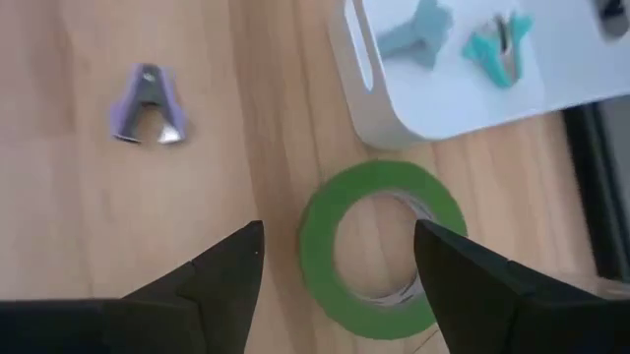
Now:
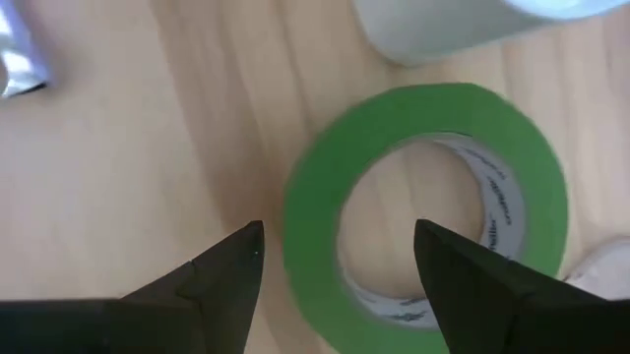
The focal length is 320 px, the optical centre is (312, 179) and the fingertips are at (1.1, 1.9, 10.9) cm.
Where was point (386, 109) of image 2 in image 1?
[365, 171]
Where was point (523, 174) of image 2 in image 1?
[441, 218]
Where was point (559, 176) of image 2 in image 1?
[463, 221]
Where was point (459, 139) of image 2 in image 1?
[406, 194]
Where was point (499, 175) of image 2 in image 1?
[429, 218]
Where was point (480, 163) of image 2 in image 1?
[419, 209]
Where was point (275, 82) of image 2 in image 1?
[302, 150]
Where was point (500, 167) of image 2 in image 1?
[429, 213]
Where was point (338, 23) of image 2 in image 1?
[340, 121]
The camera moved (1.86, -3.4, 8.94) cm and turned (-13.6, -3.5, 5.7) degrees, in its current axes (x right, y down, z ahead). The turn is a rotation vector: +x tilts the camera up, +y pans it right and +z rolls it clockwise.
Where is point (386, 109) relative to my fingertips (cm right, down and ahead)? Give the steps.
In image 1: (365, 171)
Lens distortion: small
With the camera's turn undone = (365, 171) rotated by (13.6, 3.5, -5.7) degrees = (383, 86)
Parallax in y = 86 − 109 = -23 px
Pixels from centre = 86 − 179 = -93 px
Depth = (focal length × move down − pixels from centre × move ahead) / parallax = (320 × (-3.4) − (-93) × 8.94) / (-23) = (-1088 − (-831.42)) / (-23) = -256.58 / (-23) = 11.2 cm
Right of the camera = (x − centre x) × depth / focal length = (386 − 312) × 11.2 / 320 = 2.6 cm
Down from the camera = (y − centre y) × depth / focal length = (109 − 179) × 11.2 / 320 = -2.5 cm
From the fingertips = (right, down, depth) − fingertips = (2.6, -2.5, 11.2) − (1.1, 1.9, 10.9) = (1.5, -4.4, 0.3) cm
Would the fingertips close on that exact spot? no
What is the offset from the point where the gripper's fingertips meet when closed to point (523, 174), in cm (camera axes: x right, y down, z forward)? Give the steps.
In image 1: (441, 218)
Lens distortion: small
With the camera's turn undone = (441, 218) rotated by (13.6, 3.5, -5.7) degrees = (464, 127)
Parallax in x = 464 − 523 = -59 px
Pixels from centre = 464 − 312 = 152 px
Depth = (focal length × move right − pixels from centre × move ahead) / parallax = (320 × 1.86 − 152 × 8.94) / (-59) = (595.2 − 1358.88) / (-59) = -763.68 / (-59) = 12.9 cm
Right of the camera = (x − centre x) × depth / focal length = (523 − 312) × 12.9 / 320 = 8.5 cm
Down from the camera = (y − centre y) × depth / focal length = (174 − 179) × 12.9 / 320 = -0.2 cm
From the fingertips = (right, down, depth) − fingertips = (8.5, -0.2, 12.9) − (1.1, 1.9, 10.9) = (7.4, -2.1, 2.0) cm
Would the fingertips close on that exact spot? no
